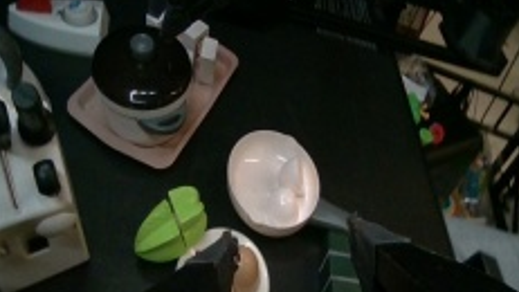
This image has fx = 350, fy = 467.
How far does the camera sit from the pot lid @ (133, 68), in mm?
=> 379 mm.
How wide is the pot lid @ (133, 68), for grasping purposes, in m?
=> 0.103 m.
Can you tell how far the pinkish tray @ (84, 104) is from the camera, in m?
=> 0.423 m.
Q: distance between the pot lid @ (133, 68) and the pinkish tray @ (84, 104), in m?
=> 0.093 m.
